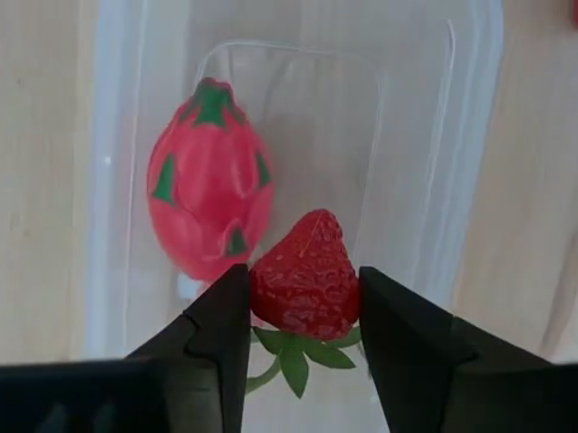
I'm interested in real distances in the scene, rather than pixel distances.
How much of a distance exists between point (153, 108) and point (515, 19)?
6.25 inches

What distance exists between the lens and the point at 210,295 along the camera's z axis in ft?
0.278

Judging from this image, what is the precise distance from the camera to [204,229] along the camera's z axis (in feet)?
0.427

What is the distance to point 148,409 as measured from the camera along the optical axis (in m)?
0.035

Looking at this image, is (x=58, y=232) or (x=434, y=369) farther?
(x=58, y=232)

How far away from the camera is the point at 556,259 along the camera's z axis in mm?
185

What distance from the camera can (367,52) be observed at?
0.166 metres

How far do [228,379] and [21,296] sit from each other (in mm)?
167

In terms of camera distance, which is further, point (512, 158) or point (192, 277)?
point (512, 158)

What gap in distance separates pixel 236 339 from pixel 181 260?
75 millimetres

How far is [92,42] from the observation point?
16.4cm

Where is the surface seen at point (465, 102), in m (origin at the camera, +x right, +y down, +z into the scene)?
(0.077, -0.049, 0.172)

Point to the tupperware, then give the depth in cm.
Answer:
(471, 143), 17.5 cm

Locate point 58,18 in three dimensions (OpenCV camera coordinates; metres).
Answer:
(-0.098, -0.084, 0.162)

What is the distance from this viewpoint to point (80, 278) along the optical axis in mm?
181

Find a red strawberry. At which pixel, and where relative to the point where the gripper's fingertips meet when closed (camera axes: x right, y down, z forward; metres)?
(305, 276), offset (-0.003, -0.005, -0.013)

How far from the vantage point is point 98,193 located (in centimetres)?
17.5

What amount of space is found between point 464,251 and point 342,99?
0.090m

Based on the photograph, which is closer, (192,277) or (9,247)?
(192,277)
